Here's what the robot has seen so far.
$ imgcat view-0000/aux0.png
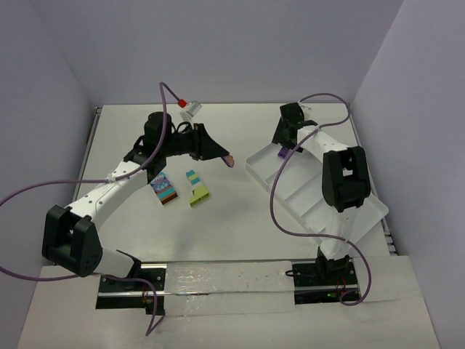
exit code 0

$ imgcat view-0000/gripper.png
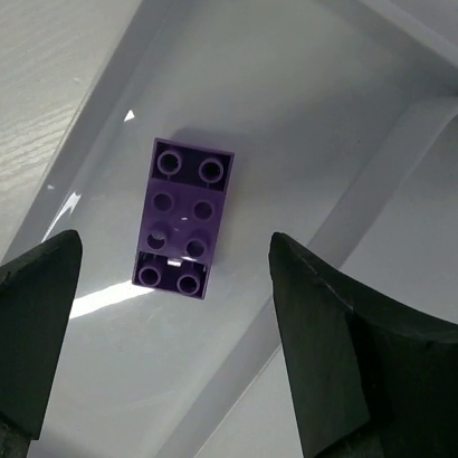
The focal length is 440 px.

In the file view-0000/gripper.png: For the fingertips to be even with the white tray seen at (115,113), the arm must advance 6.0 centimetres.
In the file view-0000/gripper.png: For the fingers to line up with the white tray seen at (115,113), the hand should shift 2.6 centimetres to the left.
